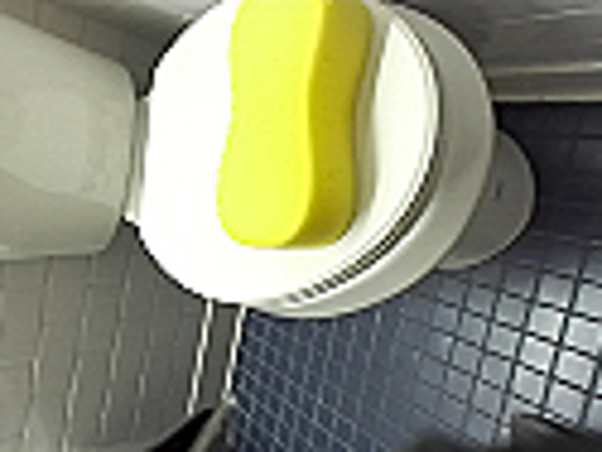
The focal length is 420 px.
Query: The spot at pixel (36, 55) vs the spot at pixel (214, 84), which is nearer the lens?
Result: spot at pixel (214, 84)
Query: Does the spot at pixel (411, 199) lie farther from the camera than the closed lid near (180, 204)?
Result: No.
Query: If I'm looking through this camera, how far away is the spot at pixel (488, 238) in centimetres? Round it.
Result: 64
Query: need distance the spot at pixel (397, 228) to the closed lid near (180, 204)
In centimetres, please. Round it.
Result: 33
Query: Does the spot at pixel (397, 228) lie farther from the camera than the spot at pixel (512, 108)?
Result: No.
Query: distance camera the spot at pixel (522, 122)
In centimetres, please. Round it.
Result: 69
